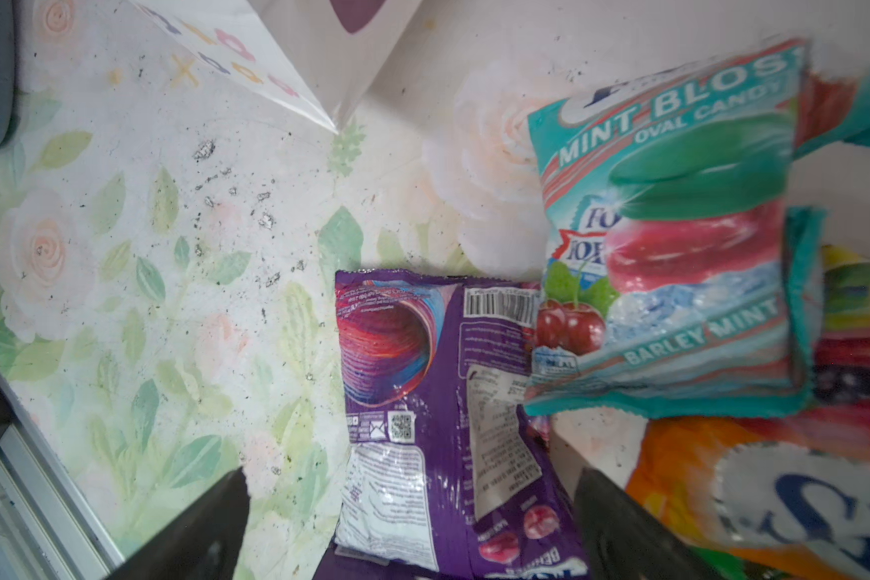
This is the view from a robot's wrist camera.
In a copy of this image mirrored left-to-right, is the purple packet at pixel (456, 514) to the right or left of the fruit-coloured packet at pixel (783, 491)?
A) right B) left
Answer:
A) right
Would a right-to-left scan of this photo reach the purple packet at pixel (456, 514) before the fruit-coloured packet at pixel (783, 491)?
A) yes B) no
Answer:
B) no
